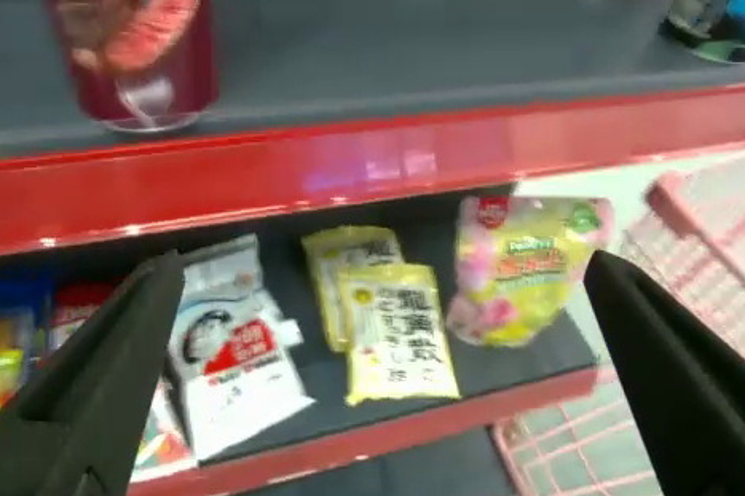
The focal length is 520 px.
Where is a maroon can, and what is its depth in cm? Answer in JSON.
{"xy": [136, 42], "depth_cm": 20.0}
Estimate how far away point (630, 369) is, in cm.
10.5
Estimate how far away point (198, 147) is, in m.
0.233
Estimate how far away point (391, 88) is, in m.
0.262
